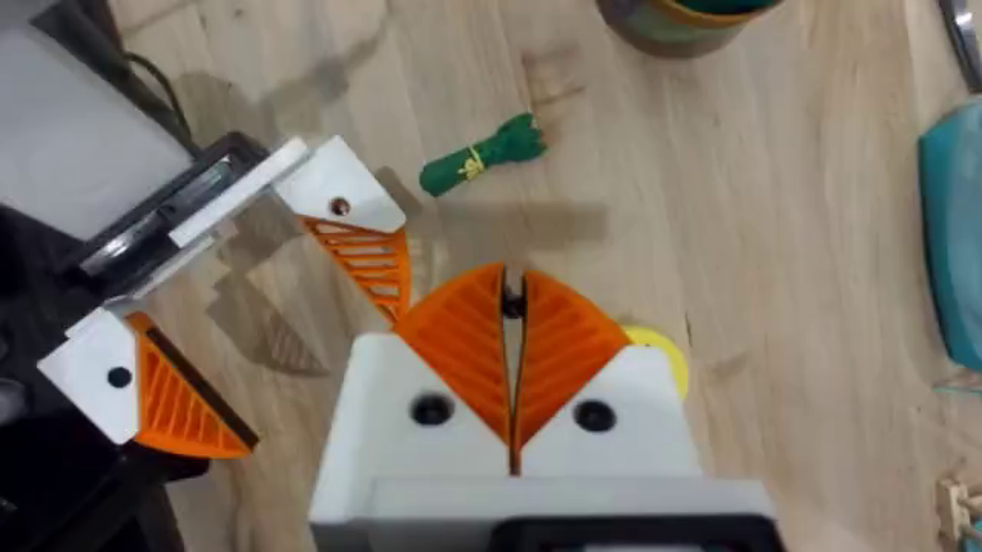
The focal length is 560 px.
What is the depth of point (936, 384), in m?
0.503
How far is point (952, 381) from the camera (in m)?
0.504
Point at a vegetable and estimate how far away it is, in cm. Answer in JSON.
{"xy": [484, 152], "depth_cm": 42.9}
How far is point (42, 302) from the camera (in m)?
0.416
